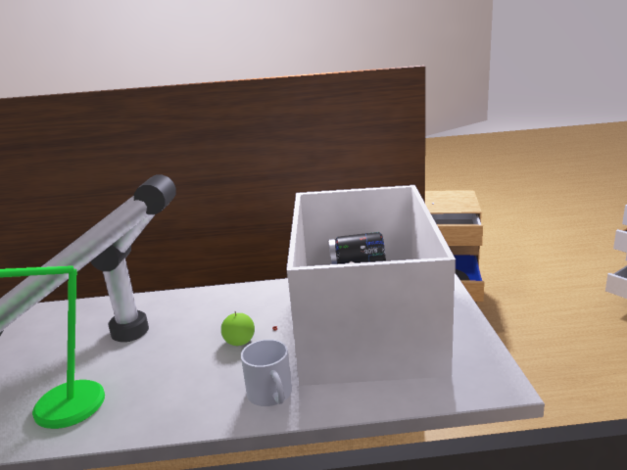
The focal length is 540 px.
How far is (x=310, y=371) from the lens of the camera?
2.969 feet

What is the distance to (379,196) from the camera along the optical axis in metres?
1.175

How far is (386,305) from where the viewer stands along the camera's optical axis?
85.5 cm

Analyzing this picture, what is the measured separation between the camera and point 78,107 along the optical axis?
136.5cm

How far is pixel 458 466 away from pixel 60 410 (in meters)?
0.664

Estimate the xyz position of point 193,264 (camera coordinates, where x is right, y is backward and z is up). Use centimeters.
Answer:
(-34.3, -154.8, -8.6)

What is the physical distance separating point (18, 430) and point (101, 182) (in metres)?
0.733

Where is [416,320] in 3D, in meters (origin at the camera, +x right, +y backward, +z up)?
(0.167, -0.865, -0.139)

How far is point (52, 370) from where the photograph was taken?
1.016m

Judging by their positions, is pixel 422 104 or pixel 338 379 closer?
pixel 338 379

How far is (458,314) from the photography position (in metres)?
1.083

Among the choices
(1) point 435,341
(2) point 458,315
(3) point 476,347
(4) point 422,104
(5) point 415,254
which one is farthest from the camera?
(4) point 422,104

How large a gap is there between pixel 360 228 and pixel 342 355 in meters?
0.384

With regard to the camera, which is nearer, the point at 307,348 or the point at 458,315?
the point at 307,348

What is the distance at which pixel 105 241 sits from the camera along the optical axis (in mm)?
955

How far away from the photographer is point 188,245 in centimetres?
152.4

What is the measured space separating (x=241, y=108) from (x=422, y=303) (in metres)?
0.779

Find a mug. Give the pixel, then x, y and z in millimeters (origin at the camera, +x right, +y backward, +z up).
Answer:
(266, 376), at (-73, -853, -224)

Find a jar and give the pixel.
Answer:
(357, 249)
